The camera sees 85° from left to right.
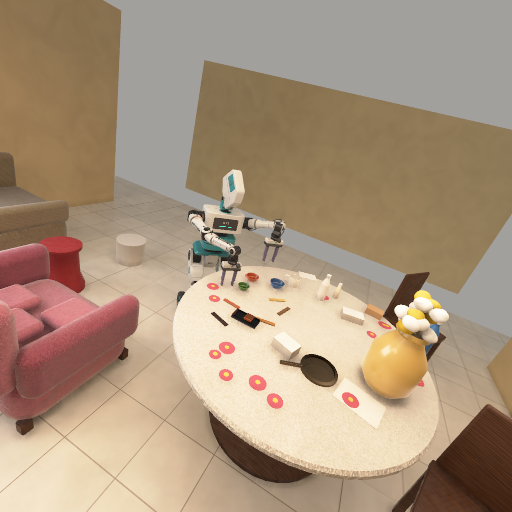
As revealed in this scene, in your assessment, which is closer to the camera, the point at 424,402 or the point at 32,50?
the point at 424,402

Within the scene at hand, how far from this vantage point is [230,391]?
3.934 ft

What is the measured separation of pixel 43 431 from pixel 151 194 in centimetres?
485.3

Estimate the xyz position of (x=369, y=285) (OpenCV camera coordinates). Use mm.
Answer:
(1820, 473, 4476)

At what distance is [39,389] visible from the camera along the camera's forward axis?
4.500 feet

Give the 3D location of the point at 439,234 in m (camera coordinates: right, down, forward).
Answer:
(3.273, -0.383, 4.978)

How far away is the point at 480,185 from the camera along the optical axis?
454.2 centimetres

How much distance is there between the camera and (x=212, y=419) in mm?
1841

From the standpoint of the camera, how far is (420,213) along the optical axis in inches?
196.88

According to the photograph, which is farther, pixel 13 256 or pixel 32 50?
pixel 32 50

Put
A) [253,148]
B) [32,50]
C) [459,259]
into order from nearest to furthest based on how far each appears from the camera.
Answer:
[32,50] < [459,259] < [253,148]

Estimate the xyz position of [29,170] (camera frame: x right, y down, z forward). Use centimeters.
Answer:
(-287.9, -108.7, 354.8)

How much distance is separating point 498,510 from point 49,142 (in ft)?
17.056

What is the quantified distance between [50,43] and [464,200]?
6.248 meters

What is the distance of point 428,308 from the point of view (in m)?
1.224

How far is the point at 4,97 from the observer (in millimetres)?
3055

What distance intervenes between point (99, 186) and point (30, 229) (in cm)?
205.2

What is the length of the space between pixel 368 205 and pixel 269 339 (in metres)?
4.513

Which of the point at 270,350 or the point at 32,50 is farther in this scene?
the point at 32,50

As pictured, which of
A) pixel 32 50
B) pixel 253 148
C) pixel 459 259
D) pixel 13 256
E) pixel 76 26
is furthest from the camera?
pixel 253 148

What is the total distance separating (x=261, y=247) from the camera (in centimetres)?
473.7

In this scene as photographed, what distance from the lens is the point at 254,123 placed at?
5722 millimetres

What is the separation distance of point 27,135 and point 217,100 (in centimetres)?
366.8
